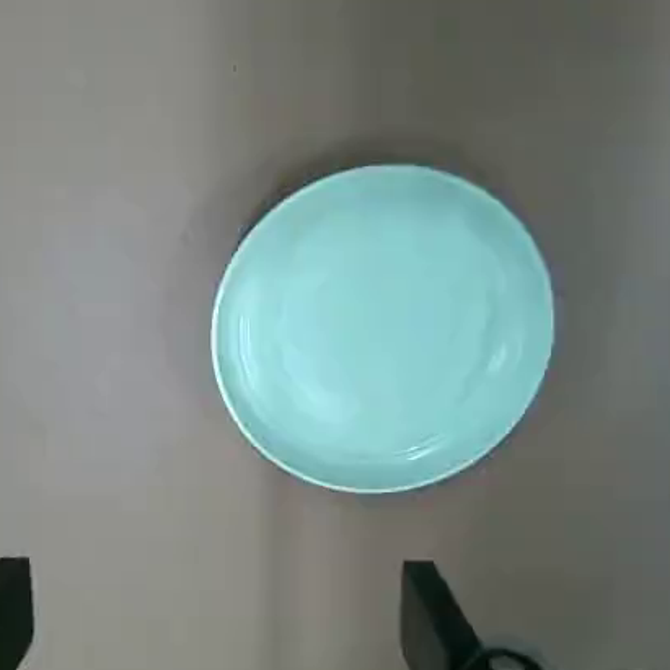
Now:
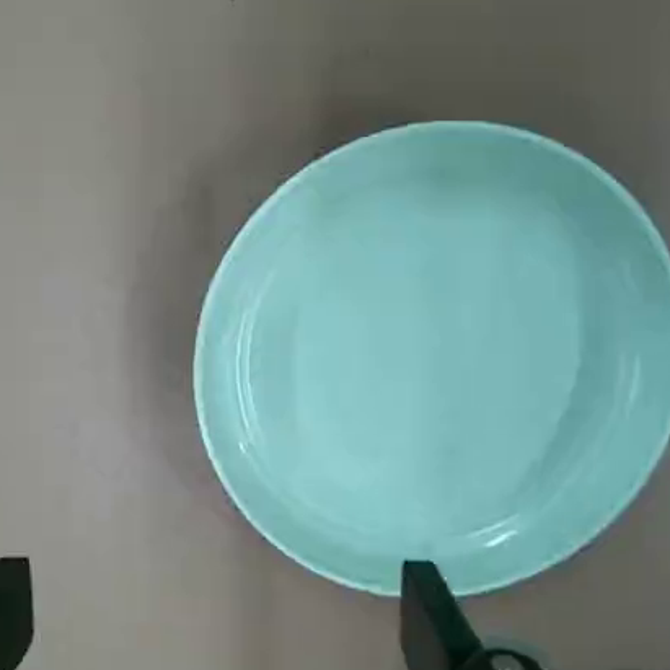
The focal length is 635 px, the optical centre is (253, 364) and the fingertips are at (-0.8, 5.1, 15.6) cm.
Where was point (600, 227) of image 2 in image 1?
[495, 238]
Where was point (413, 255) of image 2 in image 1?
[367, 256]
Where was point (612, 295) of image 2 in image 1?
[503, 284]
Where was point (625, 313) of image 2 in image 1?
[511, 297]
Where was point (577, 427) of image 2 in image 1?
[482, 373]
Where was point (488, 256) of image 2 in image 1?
[419, 257]
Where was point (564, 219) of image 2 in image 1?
[471, 231]
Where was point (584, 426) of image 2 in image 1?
[487, 371]
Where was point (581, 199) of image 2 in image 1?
[481, 219]
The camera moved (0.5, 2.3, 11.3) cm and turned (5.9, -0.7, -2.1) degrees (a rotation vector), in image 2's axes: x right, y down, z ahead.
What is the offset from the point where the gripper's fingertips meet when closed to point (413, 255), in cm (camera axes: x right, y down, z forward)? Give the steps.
Same point in image 1: (367, 256)
Lens distortion: small
Corrected for the turn = (367, 256) rotated by (-5.9, 0.7, 2.1) degrees = (376, 326)
Shift in y = 326 - 255 = 71 px
Pixels from centre = 326 - 364 = -38 px
Depth = (focal length * move down - pixels from centre * move ahead) / shift = (635 * 2.3 - (-38) * 11.3) / 71 = (1460.5 - (-429.4)) / 71 = 1889.9 / 71 = 26.6 cm
Right of the camera = (x - centre x) * depth / focal length = (413 - 253) * 26.6 / 635 = 6.7 cm
Down from the camera = (y - centre y) * depth / focal length = (255 - 364) * 26.6 / 635 = -4.6 cm
From the fingertips = (right, down, depth) - fingertips = (6.7, -4.6, 26.6) - (-0.8, 5.1, 15.6) = (7.5, -9.7, 11.0) cm
Between the fingers? no
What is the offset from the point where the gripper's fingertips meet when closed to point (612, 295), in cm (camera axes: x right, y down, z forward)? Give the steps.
Same point in image 1: (503, 284)
Lens distortion: small
Corrected for the turn = (503, 284) rotated by (-5.9, 0.7, 2.1) degrees = (512, 359)
Shift in x = 512 - 612 = -100 px
Pixels from centre = 512 - 253 = 259 px
Depth = (focal length * move right - pixels from centre * move ahead) / shift = (635 * 0.5 - 259 * 11.3) / (-100) = (317.5 - 2926.7) / (-100) = -2609.2 / (-100) = 26.1 cm
Right of the camera = (x - centre x) * depth / focal length = (612 - 253) * 26.1 / 635 = 14.8 cm
Down from the camera = (y - centre y) * depth / focal length = (295 - 364) * 26.1 / 635 = -2.8 cm
From the fingertips = (right, down, depth) - fingertips = (14.8, -2.8, 26.1) - (-0.8, 5.1, 15.6) = (15.6, -7.9, 10.5) cm
Between the fingers? no
